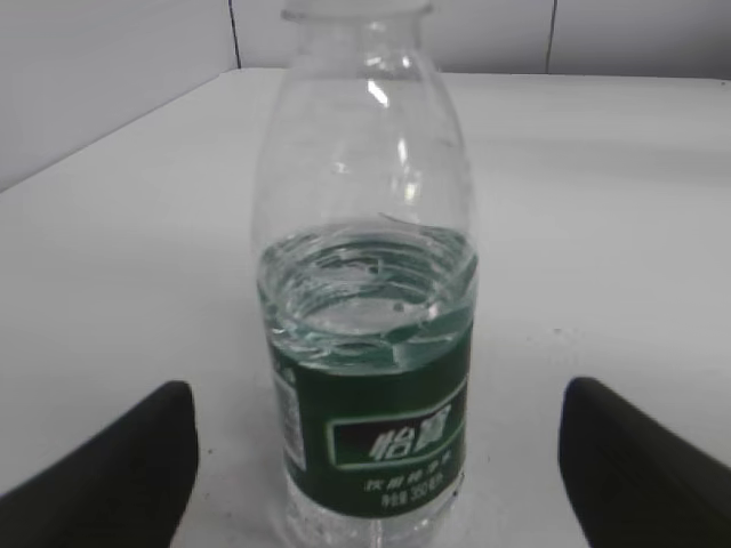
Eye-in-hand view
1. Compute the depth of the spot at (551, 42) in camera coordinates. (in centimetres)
64.9 centimeters
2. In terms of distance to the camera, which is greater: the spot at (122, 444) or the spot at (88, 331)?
the spot at (88, 331)
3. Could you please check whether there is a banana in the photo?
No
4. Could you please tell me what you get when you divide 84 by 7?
12
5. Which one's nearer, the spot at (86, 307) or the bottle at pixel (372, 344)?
the bottle at pixel (372, 344)
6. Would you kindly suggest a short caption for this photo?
Green-labelled water bottle on a white surface
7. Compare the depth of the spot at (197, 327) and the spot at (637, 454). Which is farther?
the spot at (197, 327)
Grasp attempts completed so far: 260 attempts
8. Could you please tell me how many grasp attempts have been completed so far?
260 attempts
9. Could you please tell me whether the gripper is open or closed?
It is open
